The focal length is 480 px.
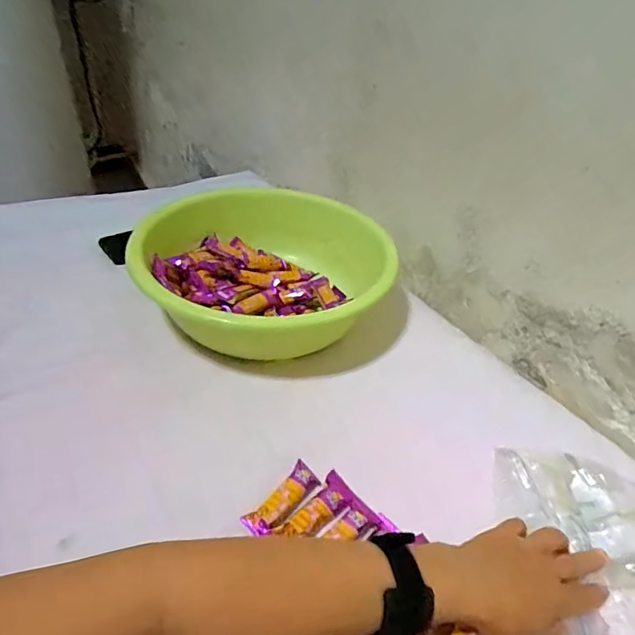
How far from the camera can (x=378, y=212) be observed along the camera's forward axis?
1.143m

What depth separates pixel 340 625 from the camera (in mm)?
286

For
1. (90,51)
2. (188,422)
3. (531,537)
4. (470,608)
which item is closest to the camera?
(470,608)

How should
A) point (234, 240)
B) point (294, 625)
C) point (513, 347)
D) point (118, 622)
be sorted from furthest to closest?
point (234, 240) > point (513, 347) > point (294, 625) > point (118, 622)

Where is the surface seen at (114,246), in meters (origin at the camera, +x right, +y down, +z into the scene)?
(-0.324, -0.113, 0.760)

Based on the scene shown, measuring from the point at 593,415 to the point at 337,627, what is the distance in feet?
1.408

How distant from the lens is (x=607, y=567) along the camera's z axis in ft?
1.358

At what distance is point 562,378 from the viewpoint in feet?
1.941

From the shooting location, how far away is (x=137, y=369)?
59.9 centimetres

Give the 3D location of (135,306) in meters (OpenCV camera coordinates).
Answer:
(-0.259, -0.015, 0.679)

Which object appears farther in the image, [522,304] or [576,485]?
[522,304]

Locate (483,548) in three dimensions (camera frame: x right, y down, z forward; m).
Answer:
(0.129, 0.180, 0.372)

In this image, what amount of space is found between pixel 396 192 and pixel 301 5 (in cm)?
43.5

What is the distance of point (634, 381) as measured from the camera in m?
0.518

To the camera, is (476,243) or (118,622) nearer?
(118,622)

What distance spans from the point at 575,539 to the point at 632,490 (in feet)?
0.220

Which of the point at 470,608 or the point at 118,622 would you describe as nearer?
the point at 118,622

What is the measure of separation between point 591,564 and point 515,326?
0.968 ft

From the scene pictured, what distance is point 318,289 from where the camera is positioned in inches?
25.93

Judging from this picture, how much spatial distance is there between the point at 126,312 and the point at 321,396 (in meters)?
0.308

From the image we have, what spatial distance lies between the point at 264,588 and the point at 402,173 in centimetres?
92.9

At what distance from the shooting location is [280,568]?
0.909 feet

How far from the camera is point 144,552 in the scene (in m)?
0.267
